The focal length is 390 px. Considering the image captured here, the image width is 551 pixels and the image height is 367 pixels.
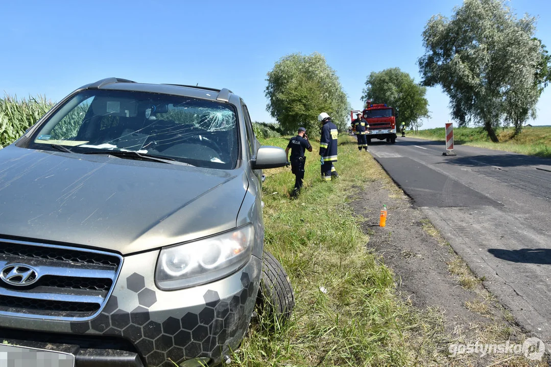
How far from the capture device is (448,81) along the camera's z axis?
3072 cm

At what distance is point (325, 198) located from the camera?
8336 mm

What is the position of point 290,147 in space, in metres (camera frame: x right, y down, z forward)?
(0.38, -0.91, 9.84)

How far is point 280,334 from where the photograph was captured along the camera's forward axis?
2631 millimetres

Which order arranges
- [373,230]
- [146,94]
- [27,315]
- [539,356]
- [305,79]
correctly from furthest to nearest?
[305,79] → [373,230] → [146,94] → [539,356] → [27,315]

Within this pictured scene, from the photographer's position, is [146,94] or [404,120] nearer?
[146,94]

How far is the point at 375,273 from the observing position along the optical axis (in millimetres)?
3891

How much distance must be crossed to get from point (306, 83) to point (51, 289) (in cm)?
3987

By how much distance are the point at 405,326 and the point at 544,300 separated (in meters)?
1.42

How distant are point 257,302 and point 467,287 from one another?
2.25 meters

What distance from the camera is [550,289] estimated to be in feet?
11.9

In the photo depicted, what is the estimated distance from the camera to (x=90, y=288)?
176cm

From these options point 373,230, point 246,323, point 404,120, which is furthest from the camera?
point 404,120

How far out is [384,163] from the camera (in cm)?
1398

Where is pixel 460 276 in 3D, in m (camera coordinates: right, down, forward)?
(1.88, 0.94, 4.00)

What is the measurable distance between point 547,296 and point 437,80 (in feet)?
104

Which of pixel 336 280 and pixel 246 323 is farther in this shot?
pixel 336 280

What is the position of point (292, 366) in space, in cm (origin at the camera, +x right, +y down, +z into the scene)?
(10, 110, 236)

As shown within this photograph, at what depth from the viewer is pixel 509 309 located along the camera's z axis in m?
3.27

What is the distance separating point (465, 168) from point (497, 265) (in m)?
8.88

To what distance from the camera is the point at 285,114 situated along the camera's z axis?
40438 millimetres

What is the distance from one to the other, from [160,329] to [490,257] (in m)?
4.06

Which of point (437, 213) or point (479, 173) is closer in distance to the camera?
point (437, 213)
